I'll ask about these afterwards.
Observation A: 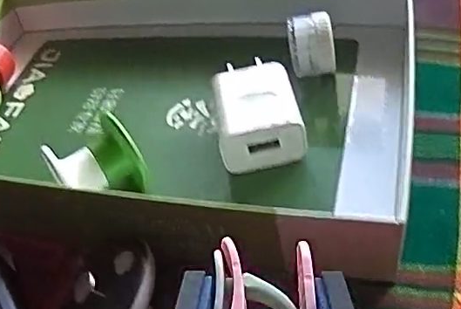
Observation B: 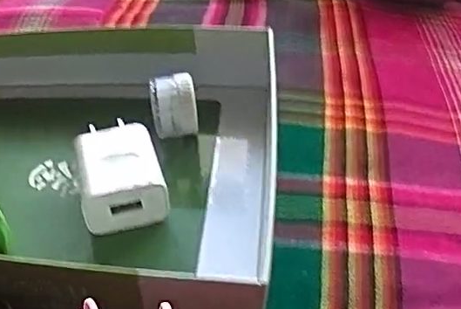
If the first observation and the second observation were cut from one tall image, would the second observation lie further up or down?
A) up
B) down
A)

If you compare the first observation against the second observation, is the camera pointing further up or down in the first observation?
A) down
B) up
A)

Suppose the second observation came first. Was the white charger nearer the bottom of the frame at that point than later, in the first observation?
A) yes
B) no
A)

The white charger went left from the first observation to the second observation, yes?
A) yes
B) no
A)

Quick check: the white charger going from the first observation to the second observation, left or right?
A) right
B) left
B)

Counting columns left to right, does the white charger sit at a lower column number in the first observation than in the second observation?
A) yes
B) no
B)

